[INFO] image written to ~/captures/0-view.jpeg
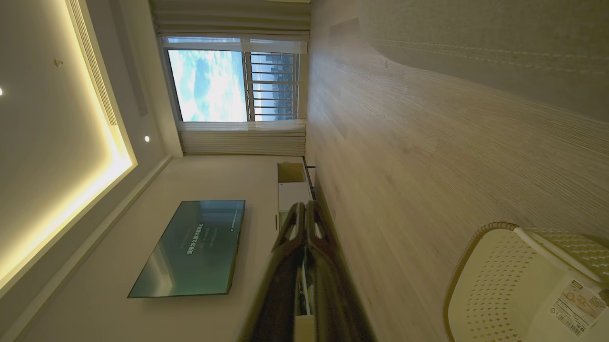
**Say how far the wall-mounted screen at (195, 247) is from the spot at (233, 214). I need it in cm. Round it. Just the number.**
51

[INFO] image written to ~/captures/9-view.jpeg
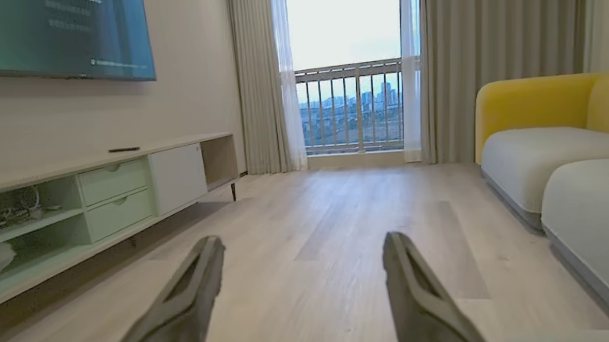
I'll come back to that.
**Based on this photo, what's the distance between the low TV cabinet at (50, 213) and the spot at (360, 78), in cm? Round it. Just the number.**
309

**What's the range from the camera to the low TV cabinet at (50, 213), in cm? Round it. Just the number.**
144

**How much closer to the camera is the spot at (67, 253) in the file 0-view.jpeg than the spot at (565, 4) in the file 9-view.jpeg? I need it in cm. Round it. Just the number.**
107

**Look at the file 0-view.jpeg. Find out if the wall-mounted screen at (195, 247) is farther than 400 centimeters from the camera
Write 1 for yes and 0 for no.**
0

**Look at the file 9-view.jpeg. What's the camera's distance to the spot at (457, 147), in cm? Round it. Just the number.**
361

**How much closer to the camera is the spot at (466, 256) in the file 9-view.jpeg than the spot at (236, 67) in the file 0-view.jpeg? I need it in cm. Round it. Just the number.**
214

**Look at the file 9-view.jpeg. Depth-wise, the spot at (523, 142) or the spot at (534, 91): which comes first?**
spot at (523, 142)

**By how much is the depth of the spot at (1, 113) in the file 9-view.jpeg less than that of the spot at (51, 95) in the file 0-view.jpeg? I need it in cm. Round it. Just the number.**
67

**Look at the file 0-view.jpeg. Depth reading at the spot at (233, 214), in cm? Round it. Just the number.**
254

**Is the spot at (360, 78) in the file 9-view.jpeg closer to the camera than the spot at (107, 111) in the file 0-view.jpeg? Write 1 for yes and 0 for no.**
0

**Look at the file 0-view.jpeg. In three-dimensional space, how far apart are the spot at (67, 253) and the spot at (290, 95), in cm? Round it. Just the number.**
336

